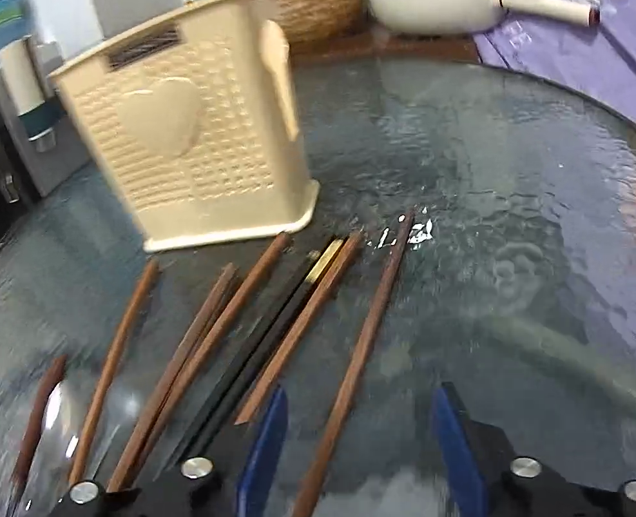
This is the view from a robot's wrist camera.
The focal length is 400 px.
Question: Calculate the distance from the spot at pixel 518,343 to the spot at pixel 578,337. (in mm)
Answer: 32 mm

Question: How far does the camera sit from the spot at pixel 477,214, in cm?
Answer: 23.9 cm

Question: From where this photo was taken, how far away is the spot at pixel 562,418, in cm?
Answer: 13.1 cm

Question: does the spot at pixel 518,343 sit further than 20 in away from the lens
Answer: No

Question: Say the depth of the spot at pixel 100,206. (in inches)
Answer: 15.8 in

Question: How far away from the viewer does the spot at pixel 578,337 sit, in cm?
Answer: 15.7 cm

